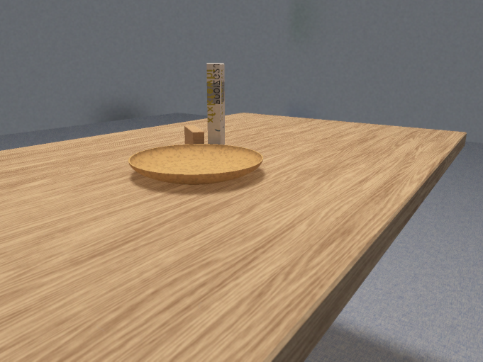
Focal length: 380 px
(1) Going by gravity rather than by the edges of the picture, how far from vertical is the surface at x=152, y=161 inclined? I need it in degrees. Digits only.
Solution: 63
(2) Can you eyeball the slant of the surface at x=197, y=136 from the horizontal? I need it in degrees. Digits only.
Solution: 90
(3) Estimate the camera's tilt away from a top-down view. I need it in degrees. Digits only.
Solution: 73
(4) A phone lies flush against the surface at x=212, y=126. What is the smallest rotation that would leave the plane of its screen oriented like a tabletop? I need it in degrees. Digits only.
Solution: 90
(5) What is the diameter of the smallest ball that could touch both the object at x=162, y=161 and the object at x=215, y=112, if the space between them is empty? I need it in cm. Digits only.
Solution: 0.7
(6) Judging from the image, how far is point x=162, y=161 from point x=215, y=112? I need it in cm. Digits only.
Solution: 10.1
